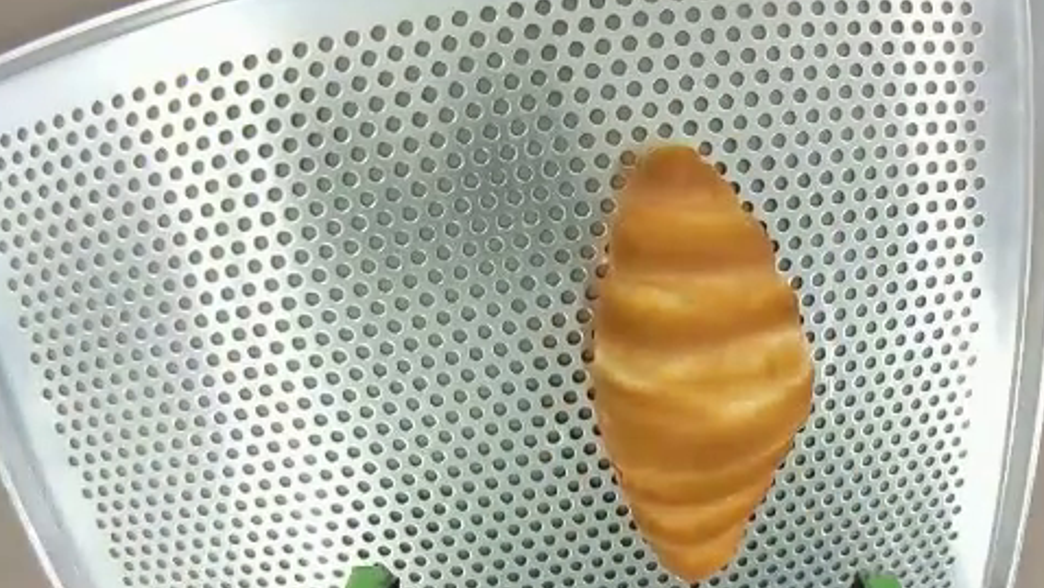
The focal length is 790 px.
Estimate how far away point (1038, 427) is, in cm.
29.4
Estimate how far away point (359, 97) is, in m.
0.217
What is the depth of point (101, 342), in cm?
23.0
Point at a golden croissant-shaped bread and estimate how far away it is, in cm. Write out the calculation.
Position in the image: (697, 359)
Opposite edges: (590, 381), (806, 338)
Apparent span = sqrt((806 - 590)^2 + (381 - 338)^2) = 220 px
Real span ≈ 6.6 cm
Distance from the camera = focal length * real span / apparent span = 790 * 6.6 / 220 = 23.7 cm
